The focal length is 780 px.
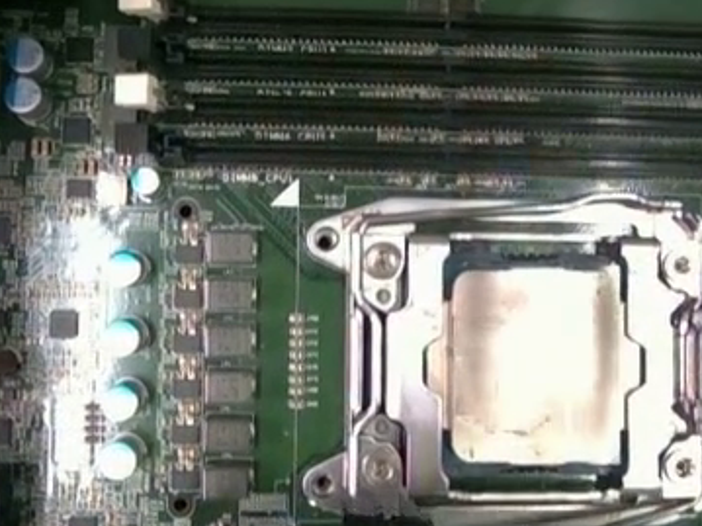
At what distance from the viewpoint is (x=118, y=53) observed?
6.33 inches

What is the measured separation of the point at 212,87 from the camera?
0.584 feet

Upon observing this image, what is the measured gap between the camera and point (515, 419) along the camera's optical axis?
175mm

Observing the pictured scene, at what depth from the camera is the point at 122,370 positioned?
0.176 metres

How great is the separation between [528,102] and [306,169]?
5.5cm

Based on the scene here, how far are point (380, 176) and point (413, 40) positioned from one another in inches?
1.30

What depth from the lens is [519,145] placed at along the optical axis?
0.602ft

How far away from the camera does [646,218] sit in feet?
0.601

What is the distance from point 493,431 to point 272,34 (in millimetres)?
104

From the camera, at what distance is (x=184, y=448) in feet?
0.580

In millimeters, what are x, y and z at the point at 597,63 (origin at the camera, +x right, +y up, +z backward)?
(59, 48, -185)

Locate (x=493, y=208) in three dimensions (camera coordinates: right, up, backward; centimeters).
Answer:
(3.3, 1.3, -18.1)

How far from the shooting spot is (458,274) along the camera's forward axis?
0.177 metres

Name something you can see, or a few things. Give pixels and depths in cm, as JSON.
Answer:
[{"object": "socket", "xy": [382, 380], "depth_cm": 17.6}, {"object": "cpu", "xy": [530, 360], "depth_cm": 17.6}]

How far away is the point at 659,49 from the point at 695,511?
0.111m
